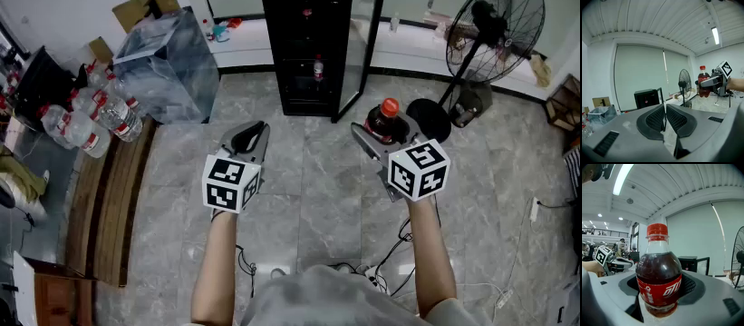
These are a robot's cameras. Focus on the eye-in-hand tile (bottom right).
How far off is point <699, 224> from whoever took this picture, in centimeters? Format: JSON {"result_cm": 110.4}
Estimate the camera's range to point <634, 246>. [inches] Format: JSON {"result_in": 113.2}
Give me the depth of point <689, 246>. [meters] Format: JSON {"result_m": 1.291}
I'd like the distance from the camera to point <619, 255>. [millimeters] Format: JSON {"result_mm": 1620}
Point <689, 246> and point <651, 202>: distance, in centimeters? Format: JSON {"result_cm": 199.2}
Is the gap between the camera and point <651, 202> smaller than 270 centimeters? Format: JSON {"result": true}
